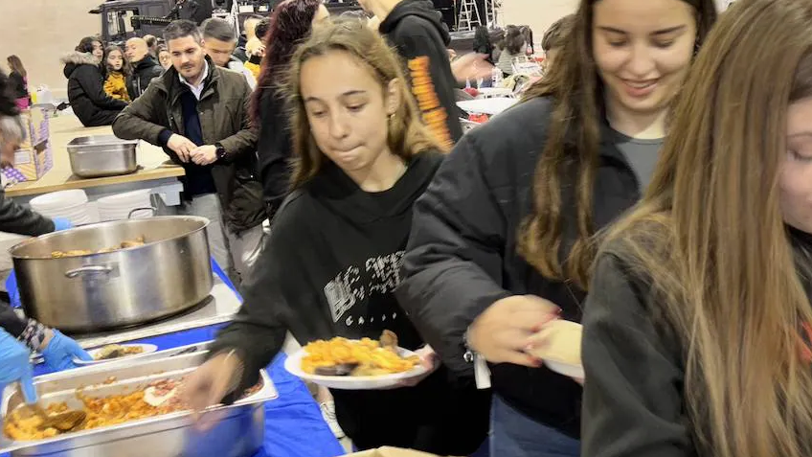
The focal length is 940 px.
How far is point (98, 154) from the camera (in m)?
4.008
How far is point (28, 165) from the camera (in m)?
4.215
